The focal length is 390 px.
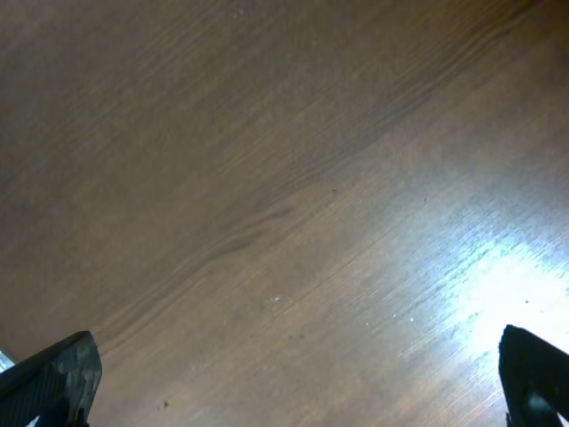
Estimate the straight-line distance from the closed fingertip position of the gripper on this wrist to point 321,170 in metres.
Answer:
0.285

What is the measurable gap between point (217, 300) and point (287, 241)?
0.090 metres

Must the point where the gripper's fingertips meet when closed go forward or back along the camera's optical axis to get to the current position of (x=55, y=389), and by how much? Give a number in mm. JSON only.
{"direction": "back", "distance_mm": 24}

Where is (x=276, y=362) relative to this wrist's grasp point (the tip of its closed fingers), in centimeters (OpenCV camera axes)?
(-0.7, 11.4, 28.8)

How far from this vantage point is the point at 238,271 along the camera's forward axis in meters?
0.374

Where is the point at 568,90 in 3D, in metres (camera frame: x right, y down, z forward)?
(0.274, -0.118, 0.366)

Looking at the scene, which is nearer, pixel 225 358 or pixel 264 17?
pixel 264 17

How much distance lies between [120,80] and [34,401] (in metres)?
0.347

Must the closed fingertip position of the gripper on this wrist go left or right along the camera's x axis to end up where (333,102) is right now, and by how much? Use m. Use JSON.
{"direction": "right", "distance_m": 0.047}

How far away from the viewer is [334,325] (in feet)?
1.251

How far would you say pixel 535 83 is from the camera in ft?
1.198

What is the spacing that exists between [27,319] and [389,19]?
0.449 m

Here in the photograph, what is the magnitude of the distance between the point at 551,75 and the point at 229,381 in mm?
433

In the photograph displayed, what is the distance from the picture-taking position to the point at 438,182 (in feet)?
1.217

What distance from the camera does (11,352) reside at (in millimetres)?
374

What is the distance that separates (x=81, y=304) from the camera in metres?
0.372

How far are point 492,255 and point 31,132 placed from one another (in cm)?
45.9

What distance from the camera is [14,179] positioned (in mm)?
360

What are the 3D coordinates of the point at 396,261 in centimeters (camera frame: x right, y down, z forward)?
(11.0, 4.7, 37.7)

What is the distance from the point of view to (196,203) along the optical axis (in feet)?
1.203

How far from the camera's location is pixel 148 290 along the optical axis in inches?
14.67

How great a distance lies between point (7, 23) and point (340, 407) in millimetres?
486

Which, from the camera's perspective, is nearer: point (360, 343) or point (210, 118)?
point (210, 118)

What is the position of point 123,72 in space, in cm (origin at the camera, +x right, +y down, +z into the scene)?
(-14.9, -13.0, 35.5)
